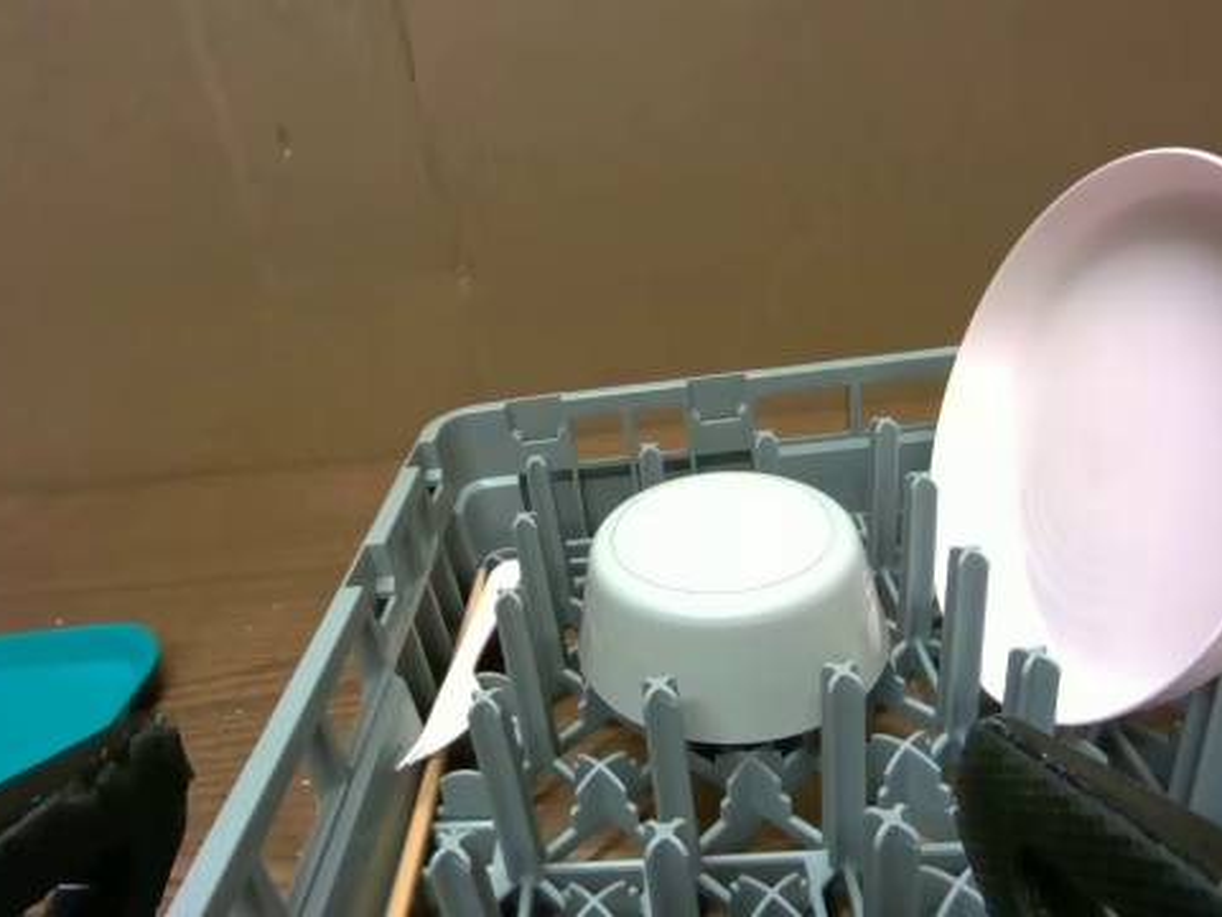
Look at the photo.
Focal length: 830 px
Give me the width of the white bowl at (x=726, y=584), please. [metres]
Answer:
0.102 metres
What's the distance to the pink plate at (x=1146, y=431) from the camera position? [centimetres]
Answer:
26.2 centimetres
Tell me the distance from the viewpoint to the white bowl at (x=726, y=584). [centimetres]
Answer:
27.3 centimetres
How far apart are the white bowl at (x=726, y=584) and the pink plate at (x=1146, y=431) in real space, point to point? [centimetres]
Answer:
14.2 centimetres
